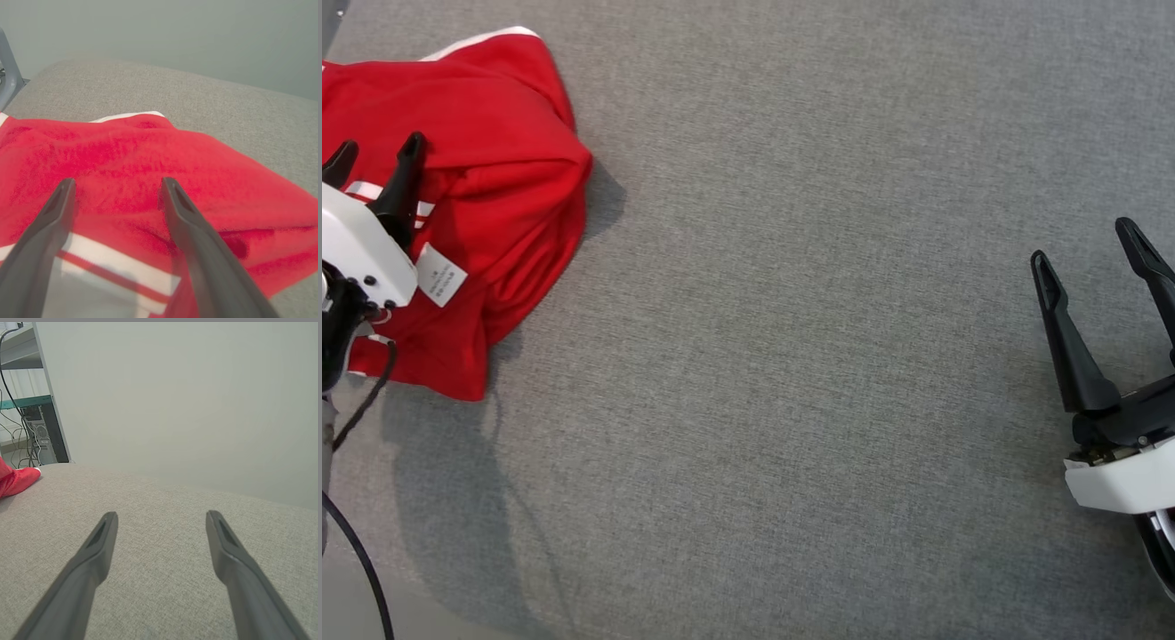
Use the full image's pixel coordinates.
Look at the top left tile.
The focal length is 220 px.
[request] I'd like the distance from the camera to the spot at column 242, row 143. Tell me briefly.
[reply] Around 25.9 cm.
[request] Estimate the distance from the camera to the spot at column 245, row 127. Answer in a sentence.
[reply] I'd say 28.0 cm.
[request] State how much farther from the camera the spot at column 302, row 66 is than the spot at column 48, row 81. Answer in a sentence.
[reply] The spot at column 302, row 66 sits 23.3 cm further back.
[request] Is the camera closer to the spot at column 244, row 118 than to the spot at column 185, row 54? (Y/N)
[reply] Y.
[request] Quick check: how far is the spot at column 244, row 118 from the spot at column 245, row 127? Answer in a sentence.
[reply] They're about 1.5 cm apart.
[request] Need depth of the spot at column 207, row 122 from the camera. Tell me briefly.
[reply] Roughly 27.2 cm from the viewpoint.
